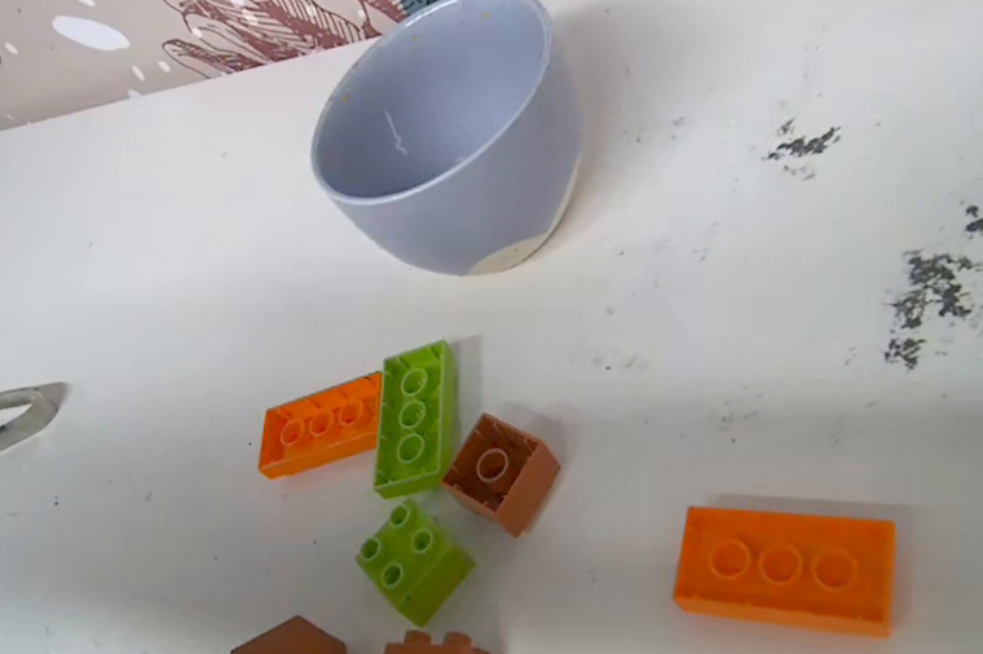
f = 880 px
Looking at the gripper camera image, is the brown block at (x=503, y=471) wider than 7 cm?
No

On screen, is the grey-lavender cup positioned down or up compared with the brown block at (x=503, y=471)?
up

